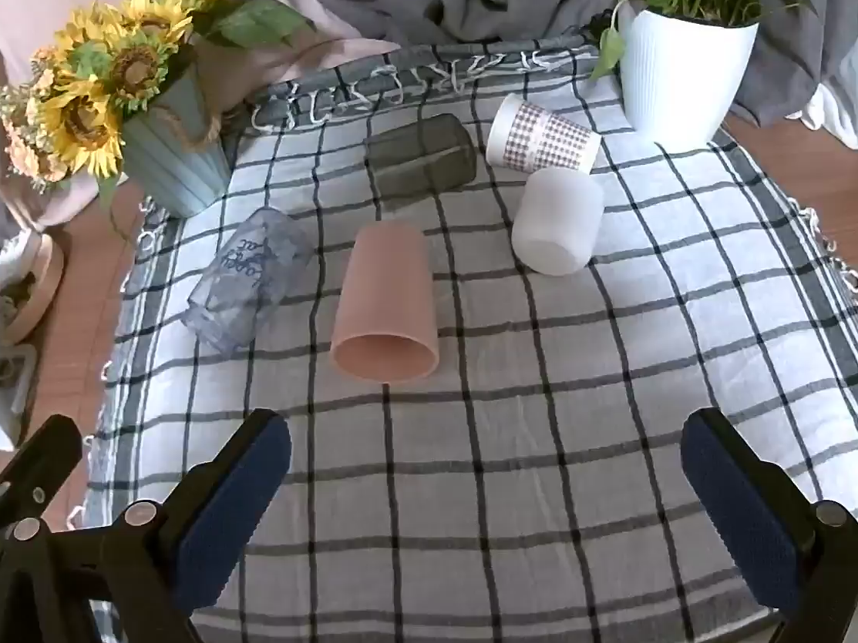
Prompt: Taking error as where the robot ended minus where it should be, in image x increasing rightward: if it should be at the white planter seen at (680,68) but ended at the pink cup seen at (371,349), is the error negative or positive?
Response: Negative

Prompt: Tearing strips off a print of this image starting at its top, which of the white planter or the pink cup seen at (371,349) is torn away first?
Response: The white planter

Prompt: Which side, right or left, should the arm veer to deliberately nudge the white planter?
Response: Right

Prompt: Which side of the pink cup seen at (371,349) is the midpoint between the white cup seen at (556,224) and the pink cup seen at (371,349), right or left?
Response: Right

